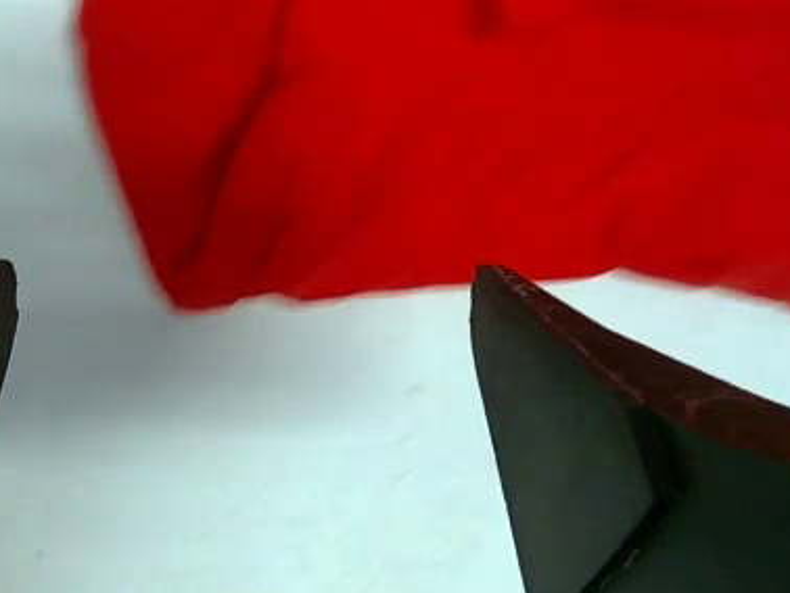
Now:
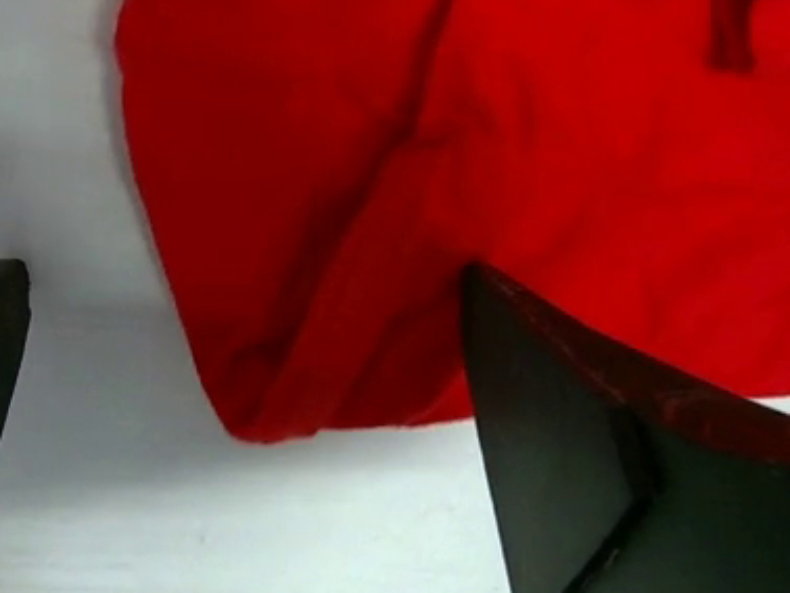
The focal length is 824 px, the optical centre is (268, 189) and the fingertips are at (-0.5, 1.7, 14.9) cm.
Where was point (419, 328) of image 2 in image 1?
[300, 230]
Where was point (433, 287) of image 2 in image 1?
[299, 198]
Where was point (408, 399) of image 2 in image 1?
[296, 285]
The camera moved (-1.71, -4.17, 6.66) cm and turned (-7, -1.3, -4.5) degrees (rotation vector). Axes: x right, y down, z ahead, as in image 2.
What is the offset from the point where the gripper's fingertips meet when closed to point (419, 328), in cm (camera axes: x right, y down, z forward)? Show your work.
In image 1: (300, 230)
Lens distortion: small
Corrected for the turn = (300, 230) rotated by (7, 1.3, 4.5) degrees = (319, 132)
Disparity in y = 132 - 328 = -196 px
Pixels from centre = 132 - 189 = -57 px
Depth = (focal length * move down - pixels from centre * move ahead) / disparity = (824 * (-4.17) - (-57) * 6.66) / (-196) = (-3436.08 - (-379.62)) / (-196) = -3056.46 / (-196) = 15.6 cm
Right of the camera = (x - centre x) * depth / focal length = (419 - 268) * 15.6 / 824 = 2.9 cm
Down from the camera = (y - centre y) * depth / focal length = (328 - 189) * 15.6 / 824 = 2.6 cm
From the fingertips = (right, down, depth) - fingertips = (2.9, 2.6, 15.6) - (-0.5, 1.7, 14.9) = (3.4, 0.9, 0.7) cm
Is that point where the fingertips would close? maybe
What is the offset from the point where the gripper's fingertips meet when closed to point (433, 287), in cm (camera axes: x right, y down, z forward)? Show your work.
In image 1: (299, 198)
Lens distortion: small
Corrected for the turn = (299, 198) rotated by (7, 1.3, 4.5) degrees = (321, 100)
Disparity in y = 100 - 287 = -187 px
Pixels from centre = 100 - 189 = -89 px
Depth = (focal length * move down - pixels from centre * move ahead) / disparity = (824 * (-4.17) - (-89) * 6.66) / (-187) = (-3436.08 - (-592.74)) / (-187) = -2843.34 / (-187) = 15.2 cm
Right of the camera = (x - centre x) * depth / focal length = (433 - 268) * 15.2 / 824 = 3.0 cm
Down from the camera = (y - centre y) * depth / focal length = (287 - 189) * 15.2 / 824 = 1.8 cm
From the fingertips = (right, down, depth) - fingertips = (3.0, 1.8, 15.2) - (-0.5, 1.7, 14.9) = (3.5, 0.1, 0.3) cm
Is that point where the fingertips would close? maybe
